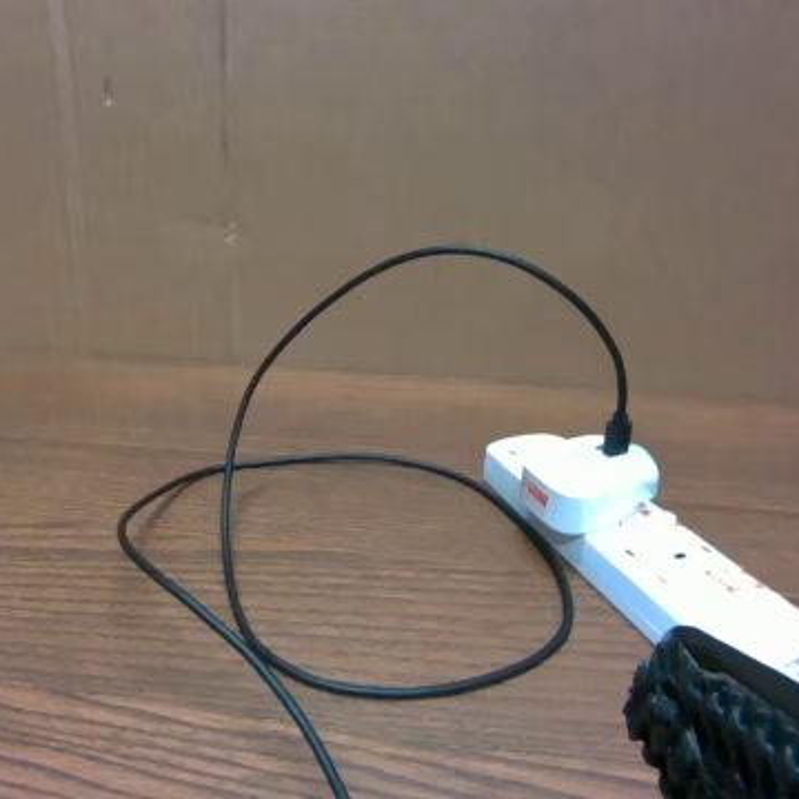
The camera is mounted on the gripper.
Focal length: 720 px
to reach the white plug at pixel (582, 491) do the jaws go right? Yes
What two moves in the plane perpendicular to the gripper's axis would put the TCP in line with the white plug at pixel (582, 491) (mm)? The in-plane displacement from the gripper axis to the white plug at pixel (582, 491) amounts to 141 mm to the right and 129 mm down.
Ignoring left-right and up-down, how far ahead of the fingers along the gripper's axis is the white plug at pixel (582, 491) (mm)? Ignoring sideways offset, the white plug at pixel (582, 491) is ahead of the fingertips along the gripper's pointing direction by 249 mm.
